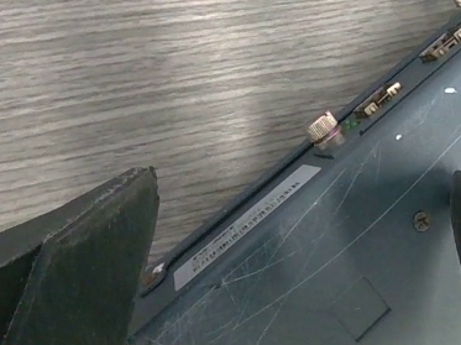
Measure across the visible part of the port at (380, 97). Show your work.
True span: about 1.7 cm
Edge pixels: (356, 118), (398, 83)
Span in pixels = sqrt((398 - 356)^2 + (118 - 83)^2) = 55 px
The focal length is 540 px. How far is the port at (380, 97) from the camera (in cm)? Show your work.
Distance from the camera = focal length * true span / span in pixels = 540 * 1.7 / 55 = 16.7 cm
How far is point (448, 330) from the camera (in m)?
0.150
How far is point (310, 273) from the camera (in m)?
0.140
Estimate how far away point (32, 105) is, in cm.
16.2
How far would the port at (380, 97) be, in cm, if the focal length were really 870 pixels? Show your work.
Distance from the camera = focal length * true span / span in pixels = 870 * 1.7 / 55 = 26.9 cm
